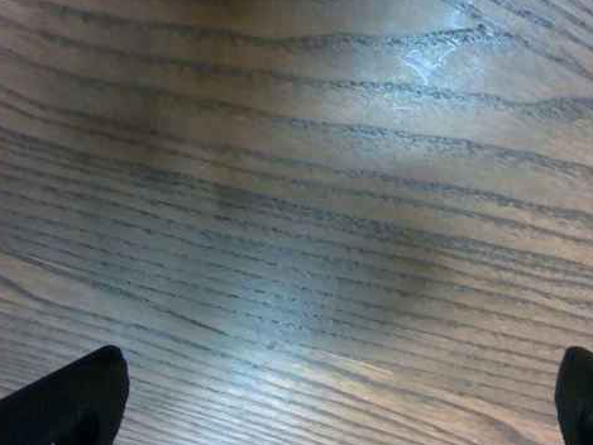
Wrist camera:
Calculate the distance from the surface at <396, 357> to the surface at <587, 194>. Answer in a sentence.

It comes to 8.8 centimetres.

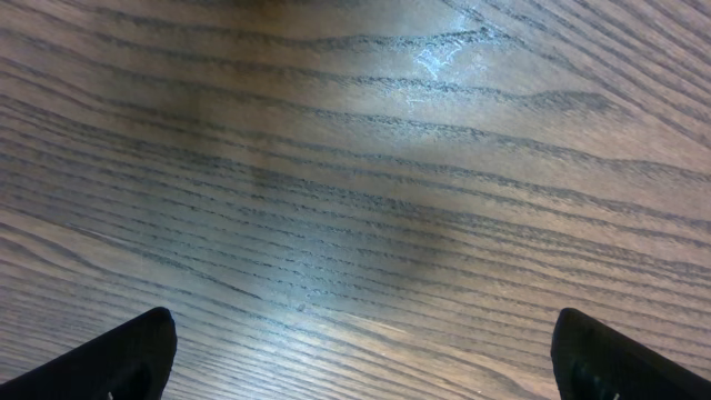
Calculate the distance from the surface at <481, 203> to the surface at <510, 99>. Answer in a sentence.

It comes to 3.9 centimetres.

